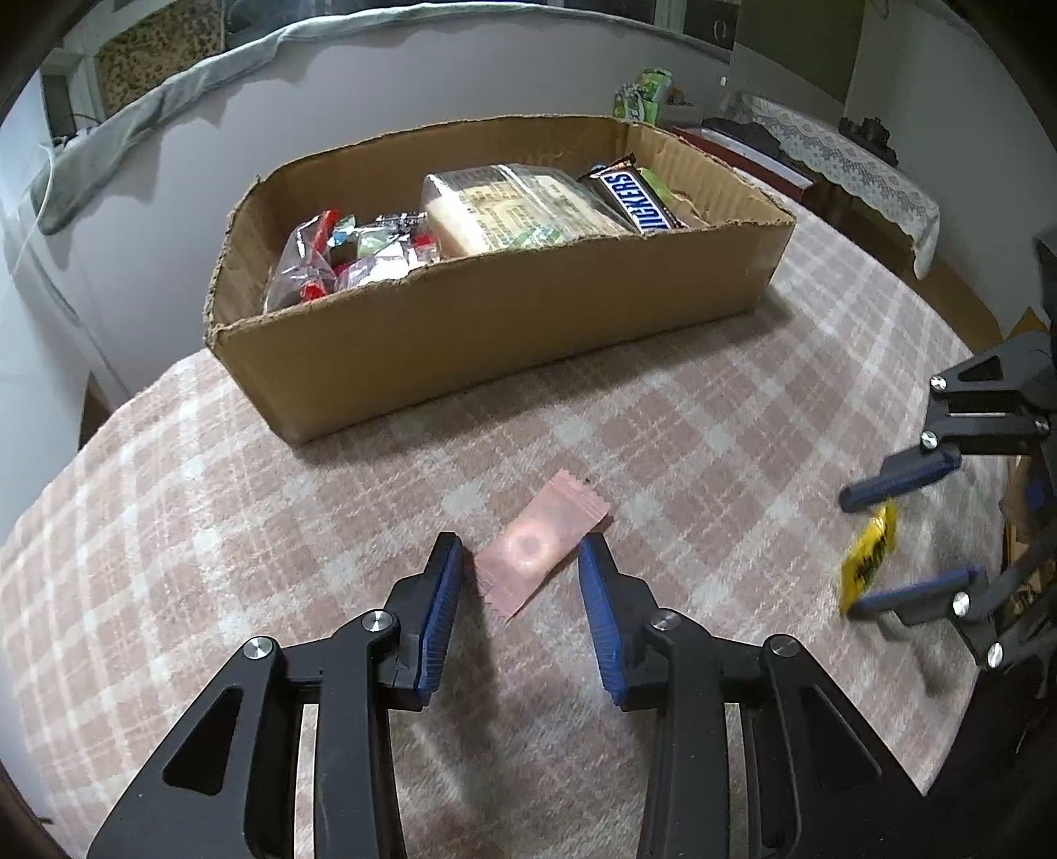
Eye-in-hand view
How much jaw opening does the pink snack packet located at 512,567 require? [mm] 20 mm
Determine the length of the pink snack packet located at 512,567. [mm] 50 mm
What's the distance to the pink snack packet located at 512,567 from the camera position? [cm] 12.4 cm
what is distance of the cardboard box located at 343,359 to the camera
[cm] 11.7 cm
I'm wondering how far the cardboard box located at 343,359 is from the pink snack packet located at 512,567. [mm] 84 mm
